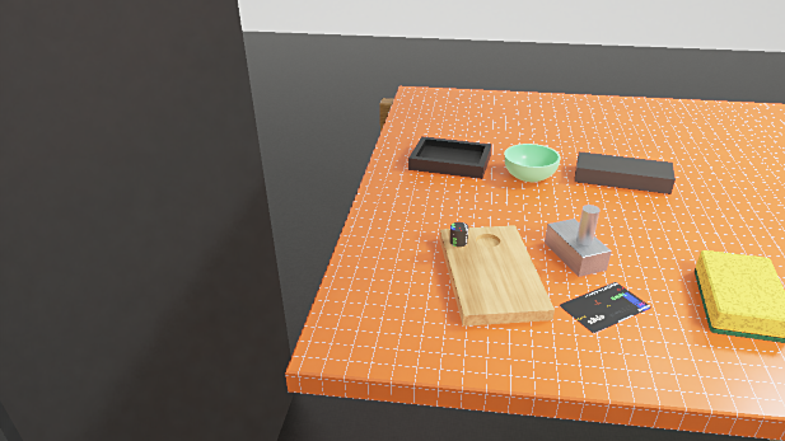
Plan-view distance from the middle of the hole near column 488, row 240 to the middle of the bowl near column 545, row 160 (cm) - 22.0 centimeters
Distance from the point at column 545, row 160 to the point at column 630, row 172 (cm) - 12.5 centimeters
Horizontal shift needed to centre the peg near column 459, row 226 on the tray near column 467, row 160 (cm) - 24.9 centimeters
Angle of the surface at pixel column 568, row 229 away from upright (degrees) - 90°
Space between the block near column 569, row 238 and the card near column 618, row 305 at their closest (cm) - 2.3 centimeters
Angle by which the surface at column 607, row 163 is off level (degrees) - 0°
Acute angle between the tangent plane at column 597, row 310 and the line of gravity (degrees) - 90°
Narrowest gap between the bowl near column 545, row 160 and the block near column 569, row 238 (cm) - 13.3 centimeters
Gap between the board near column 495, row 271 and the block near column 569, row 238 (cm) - 3.4 centimeters
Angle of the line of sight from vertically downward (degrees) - 59°
